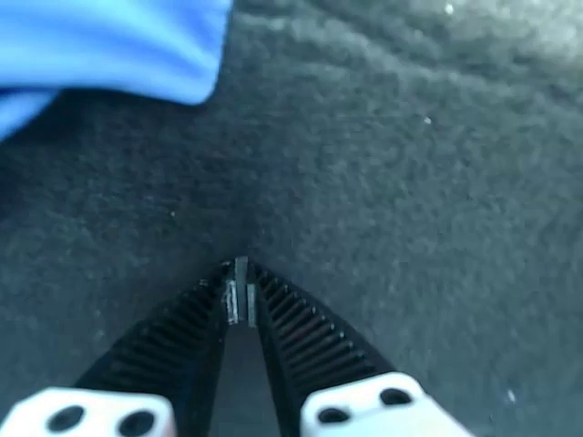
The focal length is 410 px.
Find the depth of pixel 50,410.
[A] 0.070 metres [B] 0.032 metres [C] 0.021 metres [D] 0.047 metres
[A]
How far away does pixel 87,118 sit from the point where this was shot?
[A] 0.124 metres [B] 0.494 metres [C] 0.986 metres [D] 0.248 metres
[A]
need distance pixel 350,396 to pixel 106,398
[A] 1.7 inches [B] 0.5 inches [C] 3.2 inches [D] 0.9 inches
[A]
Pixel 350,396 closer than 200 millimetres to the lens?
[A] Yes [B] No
[A]
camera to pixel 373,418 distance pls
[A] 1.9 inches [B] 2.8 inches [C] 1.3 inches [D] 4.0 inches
[B]
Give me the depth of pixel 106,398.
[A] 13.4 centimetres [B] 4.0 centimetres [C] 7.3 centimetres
[C]
